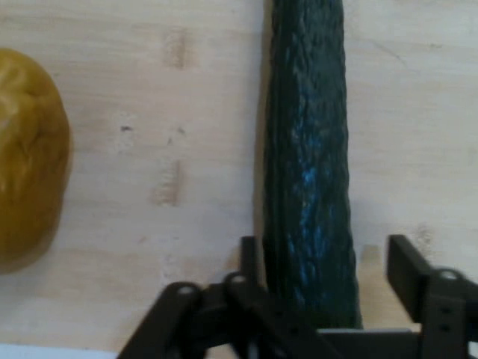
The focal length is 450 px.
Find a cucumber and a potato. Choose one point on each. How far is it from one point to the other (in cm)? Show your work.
Cucumber: at (309, 256), depth: about 17.4 cm
Potato: at (33, 121), depth: about 18.6 cm
Difference in the image plane: about 12.3 cm
Depth difference = 18.6 - 17.4 = 1.2 cm
Distance = sqrt(difference in the image plane^2 + depth difference^2) = sqrt(12.3^2 + 1.2^2) = 12.4 cm
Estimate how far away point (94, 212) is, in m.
0.22
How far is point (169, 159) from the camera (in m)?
0.22
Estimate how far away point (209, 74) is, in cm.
23.3
